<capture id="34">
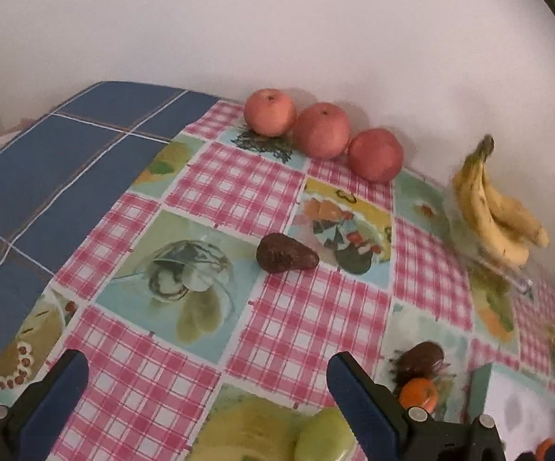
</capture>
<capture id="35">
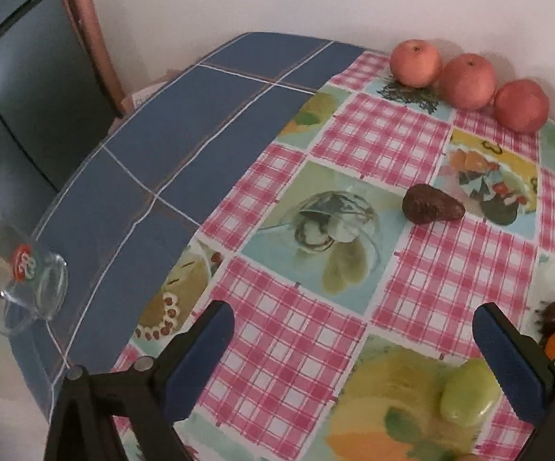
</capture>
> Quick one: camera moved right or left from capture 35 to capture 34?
right
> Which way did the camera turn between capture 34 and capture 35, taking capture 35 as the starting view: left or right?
right
